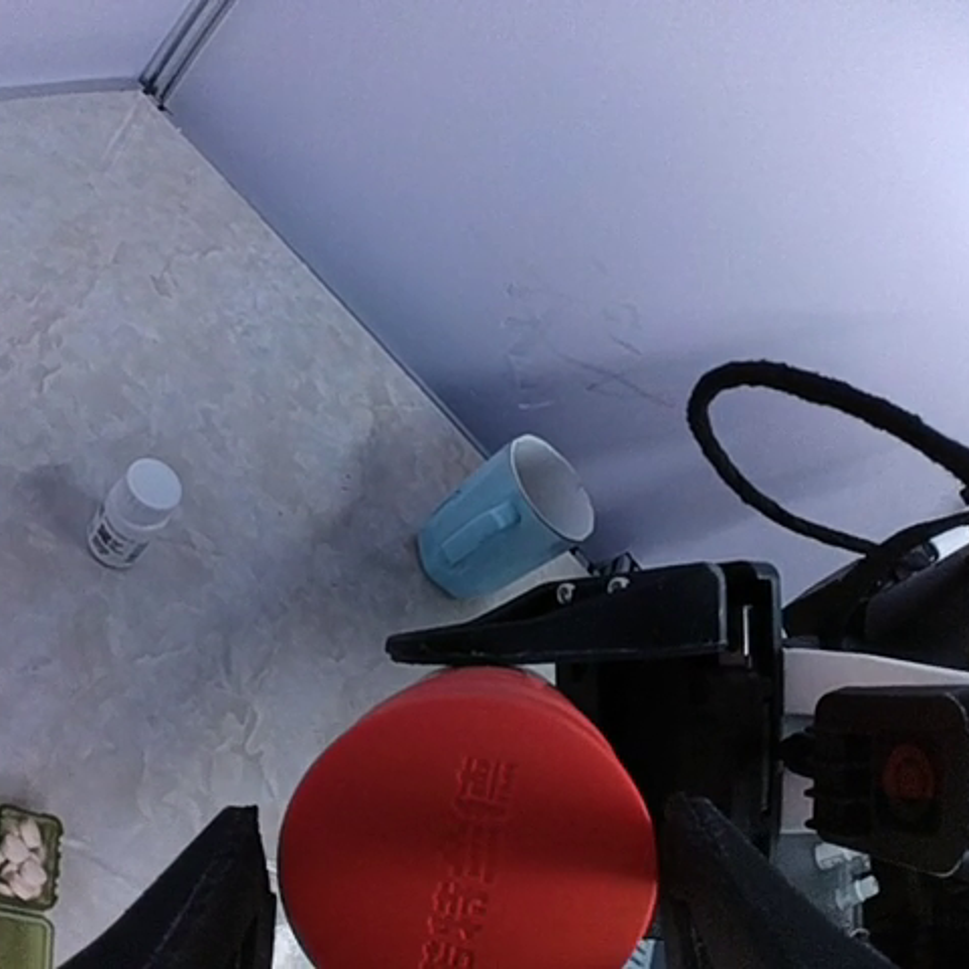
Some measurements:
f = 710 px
Camera distance of the white pill bottle? Roughly is fine. Answer: 310 millimeters
What is the current distance between the fingertips and the lid at (469,828)? Roughly is fine. Answer: 14 millimeters
Measure the sideways offset of the white pill bottle from the jaws. Roughly is fine. Answer: Left 146 millimeters
